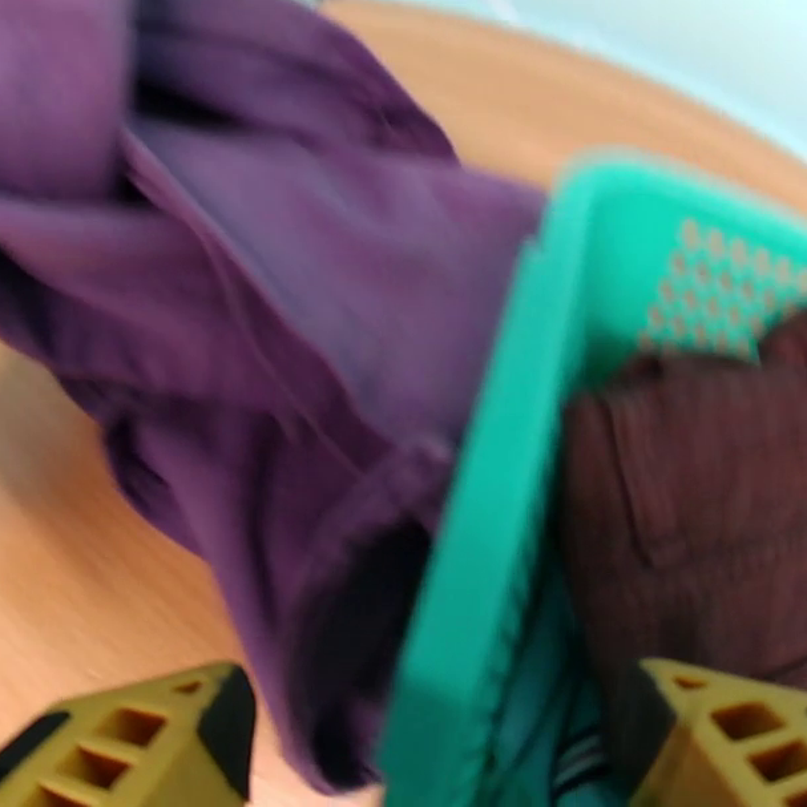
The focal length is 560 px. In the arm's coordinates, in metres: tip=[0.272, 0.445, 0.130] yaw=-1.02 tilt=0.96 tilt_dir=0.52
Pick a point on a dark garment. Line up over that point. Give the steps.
Dark garment: at (758, 516)
Where the gripper would land: (447, 694)
Error right in the image: about 0.090 m
Error up in the image: about 0.040 m
Image right, in the arm's axes = (cos(yaw), sin(yaw)) = (cos(-1.02), sin(-1.02)) = (0.523, -0.852)
Image up, in the arm's axes = (-sin(yaw), cos(yaw)) = (0.852, 0.523)
Move = error right * image right + error up * image up = 0.090 * (0.523, -0.852) + 0.040 * (0.852, 0.523) = (0.081, -0.056) m
Goal = tip + move = (0.272, 0.445) + (0.081, -0.056) = (0.353, 0.389) m
Length of the move = sqrt(0.081^2 + (-0.056)^2) = 0.098 m
Lined up before moving (within 0.02 m)? 0.098 >= 0.02, so no
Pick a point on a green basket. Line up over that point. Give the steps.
Green basket: at (650, 255)
Where the gripper would land: (447, 694)
Error right in the image: about 0.080 m
Error up in the image: about 0.143 m
Image right, in the arm's axes = (cos(yaw), sin(yaw)) = (cos(-1.02), sin(-1.02)) = (0.523, -0.852)
Image up, in the arm's axes = (-sin(yaw), cos(yaw)) = (0.852, 0.523)
Move = error right * image right + error up * image up = 0.080 * (0.523, -0.852) + 0.143 * (0.852, 0.523) = (0.164, 0.007) m
Goal = tip + move = (0.272, 0.445) + (0.164, 0.007) = (0.436, 0.452) m
Length of the move = sqrt(0.164^2 + 0.007^2) = 0.164 m
Lined up before moving (within 0.02 m)? 0.164 >= 0.02, so no
